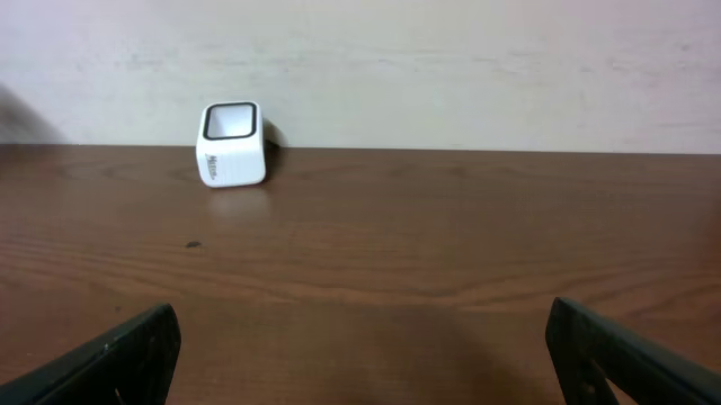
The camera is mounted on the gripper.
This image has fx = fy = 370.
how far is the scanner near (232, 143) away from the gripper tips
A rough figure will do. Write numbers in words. Four hundred thirty-five millimetres.
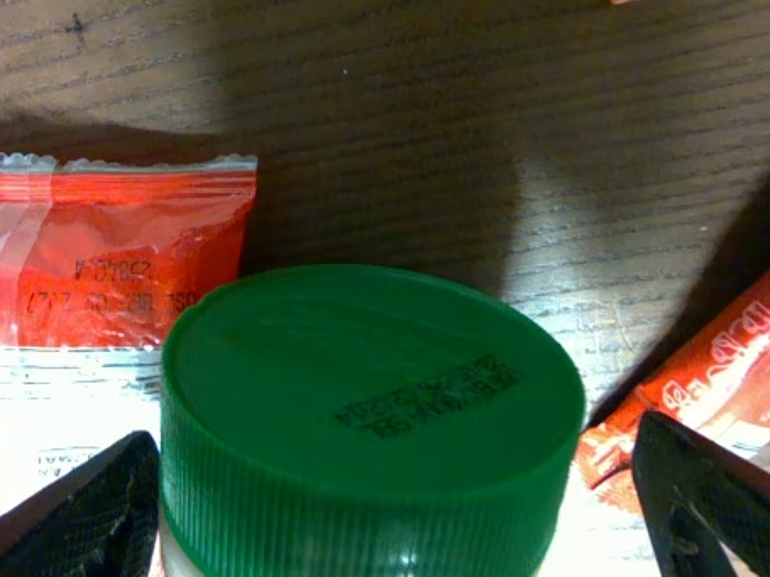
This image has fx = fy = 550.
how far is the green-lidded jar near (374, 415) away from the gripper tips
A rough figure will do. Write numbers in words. Twenty-seven millimetres.
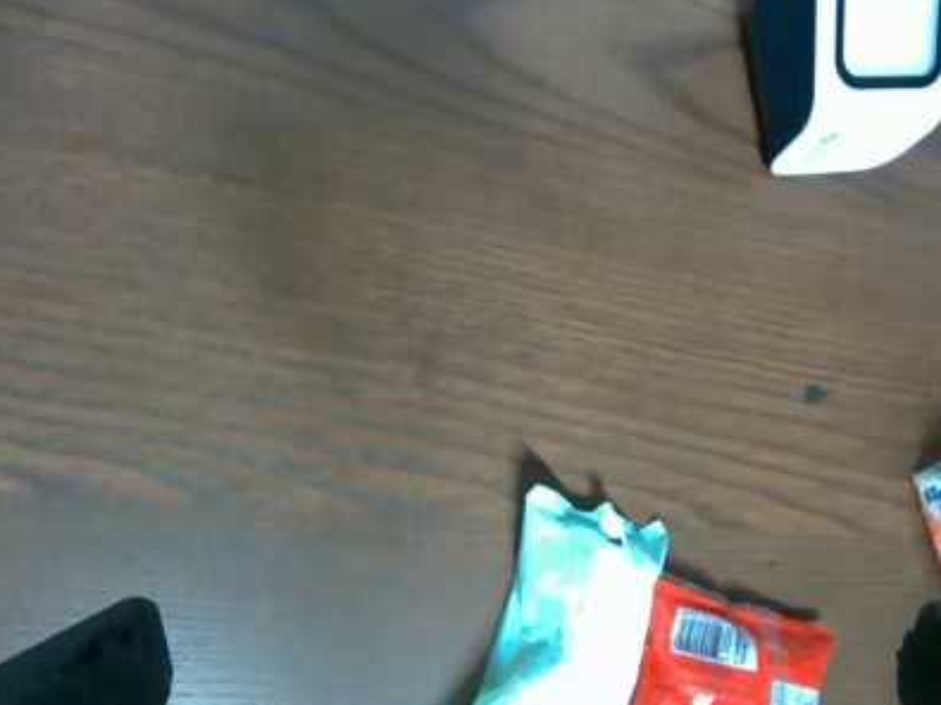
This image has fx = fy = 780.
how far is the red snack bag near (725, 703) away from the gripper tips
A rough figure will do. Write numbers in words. Three hundred one millimetres.
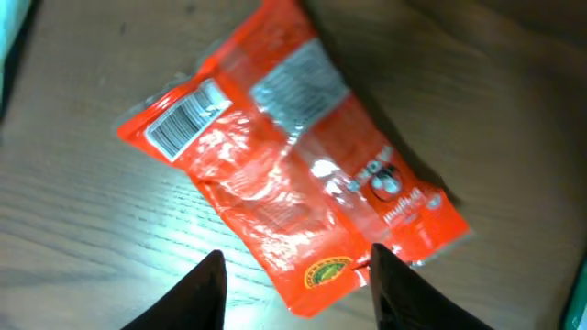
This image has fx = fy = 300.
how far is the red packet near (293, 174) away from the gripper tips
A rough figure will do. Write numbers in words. Sixty millimetres.
